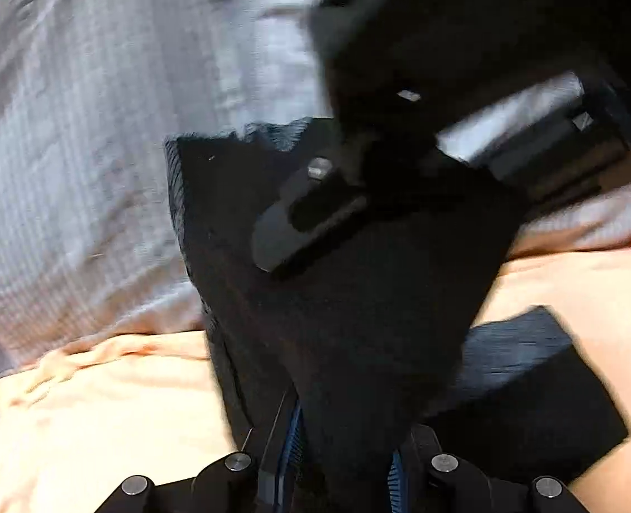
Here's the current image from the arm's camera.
(1) Can you tell how far the peach sheet located at (116, 418) is from the camera, in cm? Round it. Say it as you would aloud.
Solution: twenty-nine centimetres
(2) Is point (369, 387) in front of point (516, 261), as seen from the camera?
Solution: yep
(3) In the actual world, the peach sheet located at (116, 418) is how far from point (560, 442), in cm? Round it. Say it as you would aloud.
Solution: forty-four centimetres
